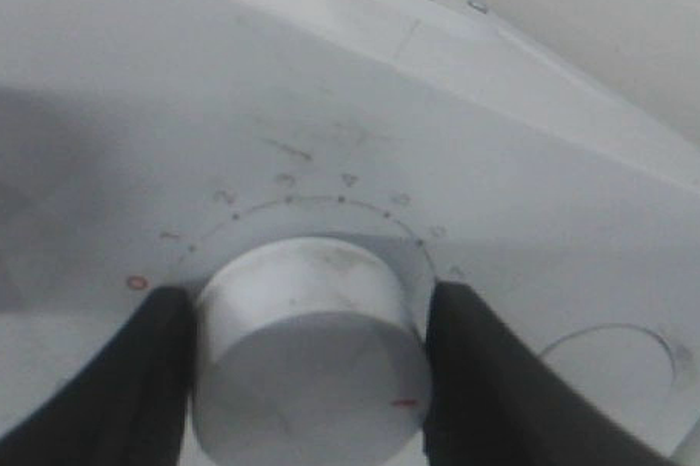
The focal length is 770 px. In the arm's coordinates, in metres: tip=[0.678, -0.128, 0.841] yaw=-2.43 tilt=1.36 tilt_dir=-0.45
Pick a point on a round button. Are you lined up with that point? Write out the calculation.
Round button: at (611, 362)
Spot straight below the gripper: (303, 345)
Error right in the image ≈ 0.009 m
Error up in the image ≈ 0.008 m, ignoring height (the point only appears below the landing spot because of the viewpoint)
Image right, in the arm's axes = (cos(yaw), sin(yaw)) = (cos(-2.43), sin(-2.43)) = (-0.757, -0.653)
Image up, in the arm's axes = (-sin(yaw), cos(yaw)) = (0.653, -0.757)
Move = error right × image right + error up × image up = 0.009 × (-0.757, -0.653) + 0.008 × (0.653, -0.757) = (-0.002, -0.012) m
Goal = tip + move = (0.678, -0.128) + (-0.002, -0.012) = (0.676, -0.140) m
Length of the move = √((-0.002)² + (-0.012)²) = 0.012 m
Lined up (within 0.02 m)? 0.012 < 0.02, so yes
